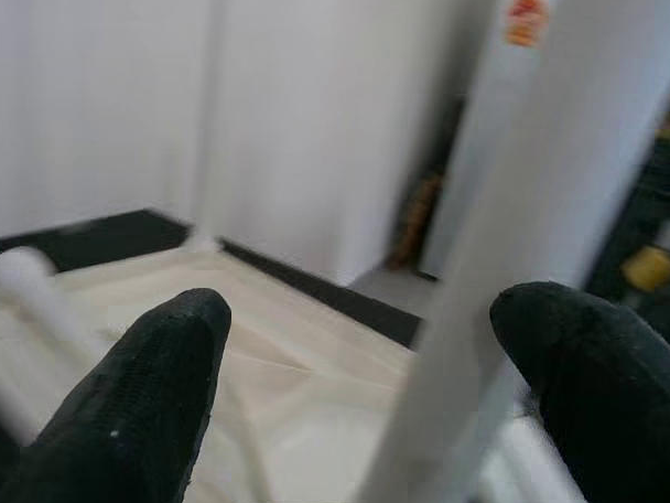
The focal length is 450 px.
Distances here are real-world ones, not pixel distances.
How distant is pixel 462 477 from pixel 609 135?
8.4 cm

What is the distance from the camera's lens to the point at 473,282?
10.1 centimetres

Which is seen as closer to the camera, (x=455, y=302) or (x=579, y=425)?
(x=579, y=425)

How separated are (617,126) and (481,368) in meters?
0.058

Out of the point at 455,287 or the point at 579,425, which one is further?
the point at 455,287

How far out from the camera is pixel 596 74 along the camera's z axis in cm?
8.6

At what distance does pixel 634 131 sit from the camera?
9.0cm

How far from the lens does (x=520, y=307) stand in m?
0.089

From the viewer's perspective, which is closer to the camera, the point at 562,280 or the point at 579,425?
the point at 579,425

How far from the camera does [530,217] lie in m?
0.095

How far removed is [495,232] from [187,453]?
7.4cm

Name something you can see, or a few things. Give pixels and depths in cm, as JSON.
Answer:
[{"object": "leg", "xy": [503, 264], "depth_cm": 9.8}]

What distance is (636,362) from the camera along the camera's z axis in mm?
64

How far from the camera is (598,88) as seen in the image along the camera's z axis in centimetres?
8.7

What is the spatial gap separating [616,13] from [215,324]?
0.097m

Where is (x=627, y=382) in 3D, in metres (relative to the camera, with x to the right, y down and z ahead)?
(0.042, 0.019, 0.064)

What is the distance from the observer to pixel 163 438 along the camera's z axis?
0.215ft

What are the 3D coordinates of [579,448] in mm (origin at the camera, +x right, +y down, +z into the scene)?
(39, 31, 70)
